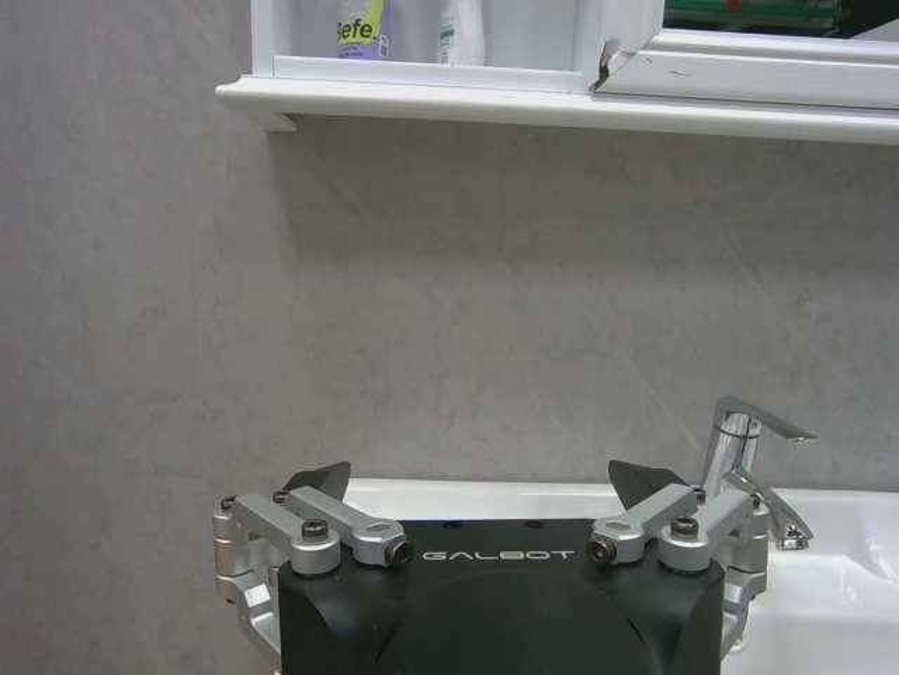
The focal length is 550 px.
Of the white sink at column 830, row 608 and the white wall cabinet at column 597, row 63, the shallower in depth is the white wall cabinet.
